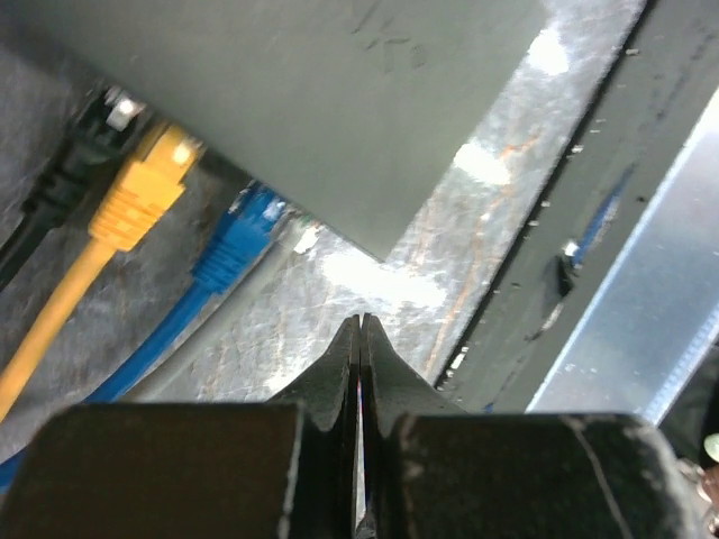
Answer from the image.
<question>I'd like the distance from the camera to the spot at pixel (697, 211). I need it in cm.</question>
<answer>36 centimeters</answer>
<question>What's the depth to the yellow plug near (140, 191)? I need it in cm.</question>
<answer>11 centimeters</answer>
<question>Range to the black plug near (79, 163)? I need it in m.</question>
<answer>0.10 meters</answer>
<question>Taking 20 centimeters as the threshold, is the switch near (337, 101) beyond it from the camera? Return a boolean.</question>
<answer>false</answer>
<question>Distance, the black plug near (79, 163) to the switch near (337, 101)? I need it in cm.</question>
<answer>6 centimeters</answer>
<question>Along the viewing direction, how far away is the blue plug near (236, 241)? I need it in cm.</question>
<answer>13 centimeters</answer>
